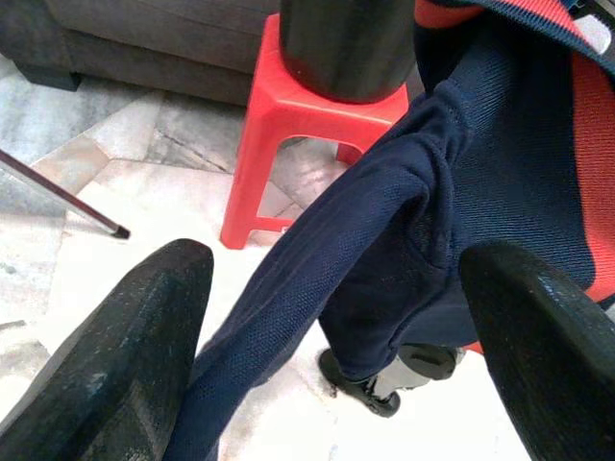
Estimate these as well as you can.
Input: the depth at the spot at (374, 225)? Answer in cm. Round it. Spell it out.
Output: ten centimetres
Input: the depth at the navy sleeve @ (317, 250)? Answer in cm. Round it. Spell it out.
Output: nine centimetres
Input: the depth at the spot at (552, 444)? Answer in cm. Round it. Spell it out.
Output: seven centimetres
